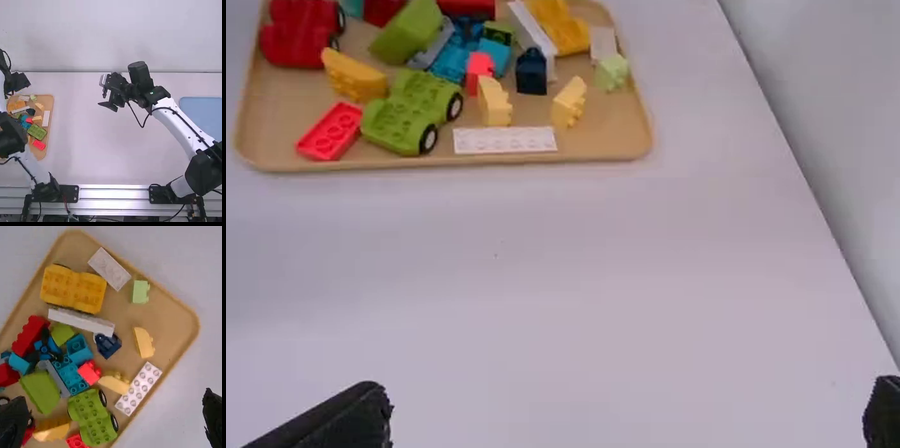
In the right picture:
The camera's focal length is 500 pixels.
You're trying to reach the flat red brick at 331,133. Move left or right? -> left
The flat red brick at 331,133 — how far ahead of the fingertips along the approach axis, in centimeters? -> 35.5cm
